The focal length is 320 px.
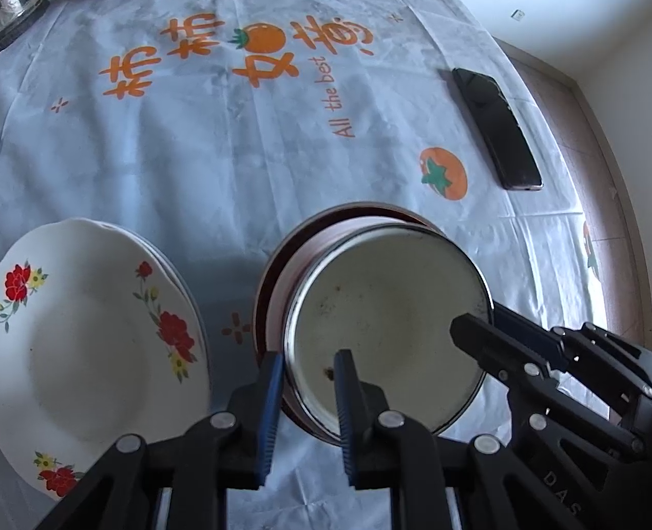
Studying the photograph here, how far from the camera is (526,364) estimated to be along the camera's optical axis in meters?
0.106

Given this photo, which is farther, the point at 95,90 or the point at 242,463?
the point at 95,90

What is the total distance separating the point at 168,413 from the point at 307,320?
96 mm

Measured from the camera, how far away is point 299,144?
0.231 metres

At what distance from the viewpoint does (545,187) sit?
0.302 metres

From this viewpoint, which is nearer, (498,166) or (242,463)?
(242,463)

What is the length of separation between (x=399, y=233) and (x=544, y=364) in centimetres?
9.3

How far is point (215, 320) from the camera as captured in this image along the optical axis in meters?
0.189

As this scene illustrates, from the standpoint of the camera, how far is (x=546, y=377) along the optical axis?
0.328 ft

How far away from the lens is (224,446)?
0.222ft

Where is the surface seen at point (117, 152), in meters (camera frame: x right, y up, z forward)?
(-0.161, 0.091, 0.194)

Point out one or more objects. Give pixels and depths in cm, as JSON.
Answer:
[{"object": "dark phone", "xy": [497, 130], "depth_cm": 28.9}, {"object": "enamel bowl", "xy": [386, 336], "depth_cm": 17.7}]

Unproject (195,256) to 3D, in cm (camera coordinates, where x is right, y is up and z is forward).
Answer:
(-8.5, 0.7, 19.4)

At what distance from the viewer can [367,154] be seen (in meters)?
0.244

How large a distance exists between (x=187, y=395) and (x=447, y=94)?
1.187ft

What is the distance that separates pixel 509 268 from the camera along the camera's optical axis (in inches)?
10.13

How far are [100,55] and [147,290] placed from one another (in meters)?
0.278

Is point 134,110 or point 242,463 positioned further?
point 134,110
